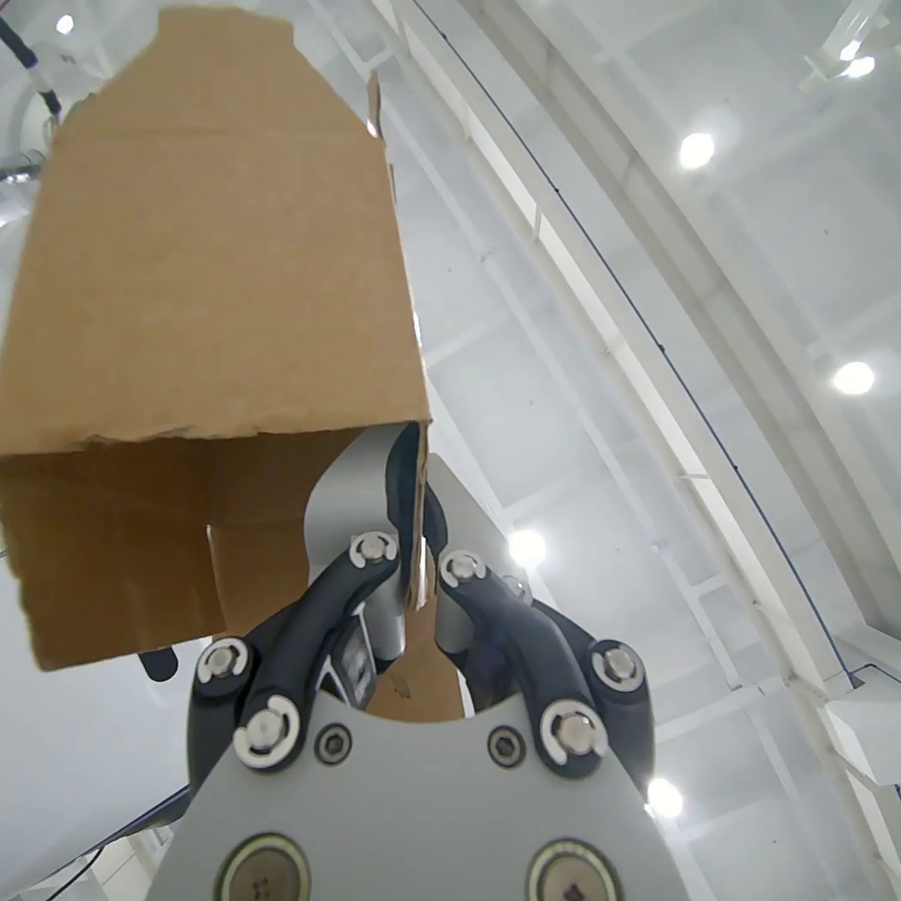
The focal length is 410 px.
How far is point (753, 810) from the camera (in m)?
3.976
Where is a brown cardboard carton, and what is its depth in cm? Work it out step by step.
Pixel: (210, 323)
Edges: (0, 358), (407, 287)
Apparent size = sqrt((407 - 0)^2 + (358 - 287)^2) = 413 px
Actual size ≈ 10.5 cm
Distance from the camera = focal length * actual size / apparent size = 410 * 10.5 / 413 = 10.4 cm
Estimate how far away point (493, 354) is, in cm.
509.2
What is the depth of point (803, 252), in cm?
316.1
